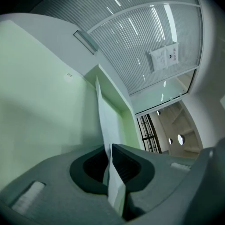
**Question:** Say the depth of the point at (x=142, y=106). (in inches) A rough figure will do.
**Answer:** 63 in

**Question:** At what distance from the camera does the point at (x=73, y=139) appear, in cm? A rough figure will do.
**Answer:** 9 cm

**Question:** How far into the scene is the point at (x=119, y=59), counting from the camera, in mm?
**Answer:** 653 mm

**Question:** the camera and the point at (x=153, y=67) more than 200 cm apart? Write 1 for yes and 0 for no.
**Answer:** 0

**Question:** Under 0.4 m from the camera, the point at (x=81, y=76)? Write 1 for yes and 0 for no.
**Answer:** 1

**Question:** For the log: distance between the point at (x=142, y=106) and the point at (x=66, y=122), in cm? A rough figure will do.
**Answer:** 175 cm

